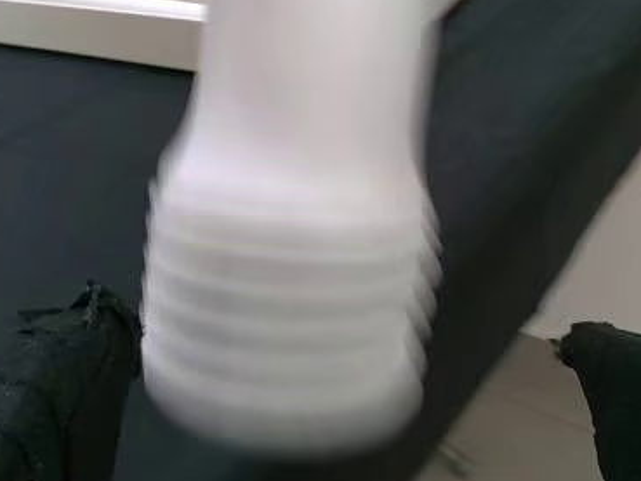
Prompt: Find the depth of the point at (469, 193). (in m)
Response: 0.287m

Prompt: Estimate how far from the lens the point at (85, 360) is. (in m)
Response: 0.083m

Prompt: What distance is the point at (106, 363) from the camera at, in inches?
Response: 3.6in

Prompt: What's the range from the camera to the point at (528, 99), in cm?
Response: 34.1cm

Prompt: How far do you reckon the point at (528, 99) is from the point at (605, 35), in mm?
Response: 84mm

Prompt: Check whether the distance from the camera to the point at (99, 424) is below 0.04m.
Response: nope

